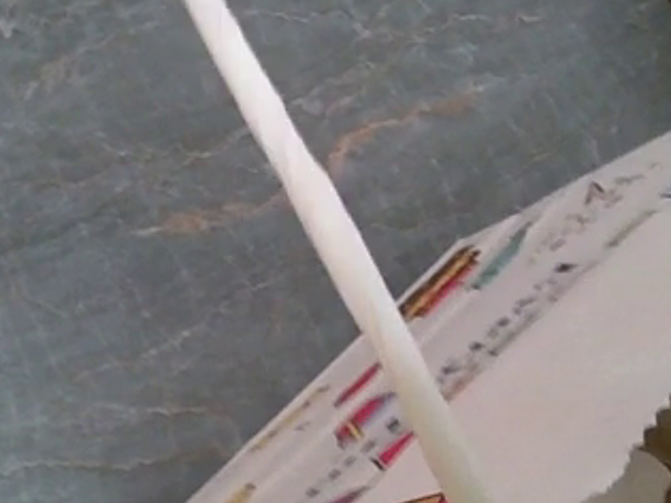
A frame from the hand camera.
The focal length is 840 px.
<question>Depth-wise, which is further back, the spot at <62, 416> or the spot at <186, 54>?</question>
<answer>spot at <186, 54></answer>
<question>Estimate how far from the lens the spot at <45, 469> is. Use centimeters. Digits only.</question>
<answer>33.0</answer>
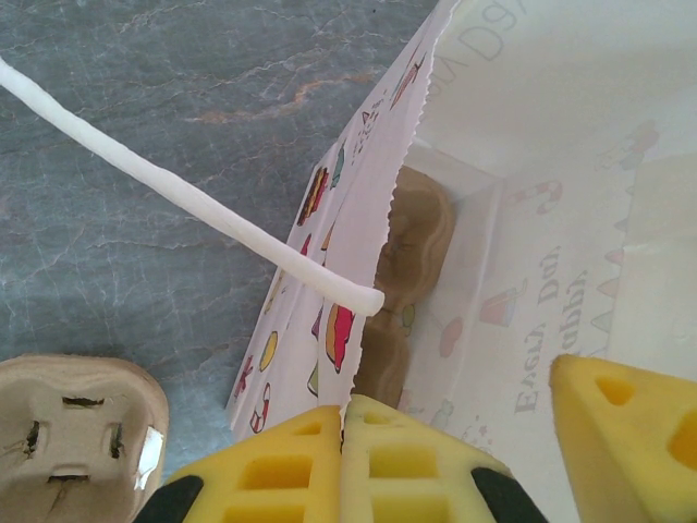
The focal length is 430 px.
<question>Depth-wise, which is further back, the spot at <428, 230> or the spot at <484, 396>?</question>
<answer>spot at <428, 230></answer>
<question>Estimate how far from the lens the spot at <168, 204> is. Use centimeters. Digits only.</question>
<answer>32.1</answer>
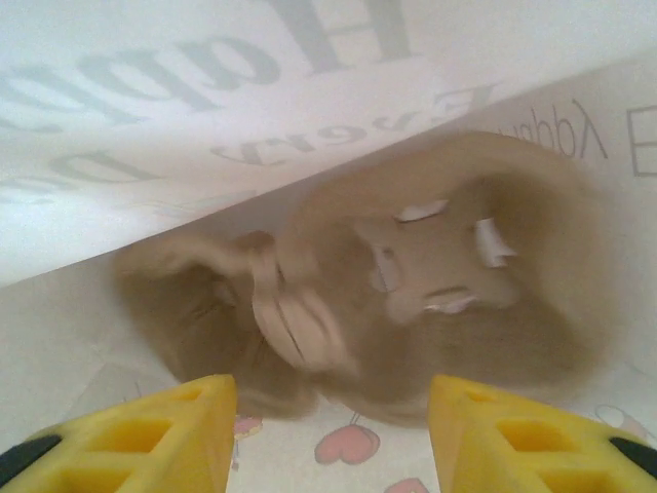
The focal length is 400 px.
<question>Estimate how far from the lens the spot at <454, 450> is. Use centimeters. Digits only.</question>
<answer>7.6</answer>
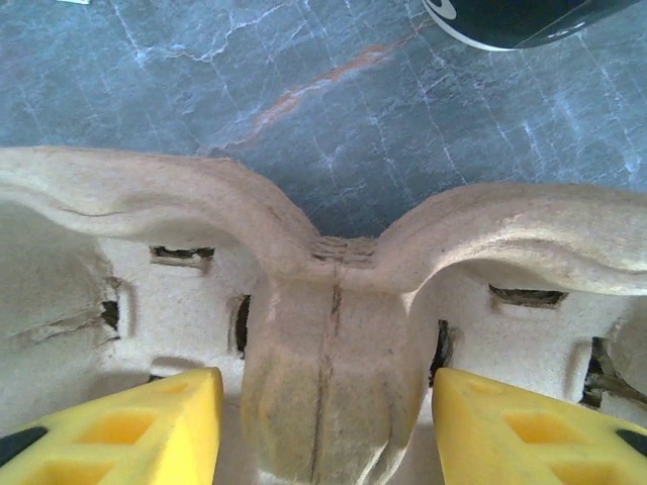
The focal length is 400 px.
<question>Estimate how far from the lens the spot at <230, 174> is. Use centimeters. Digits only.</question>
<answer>8.5</answer>
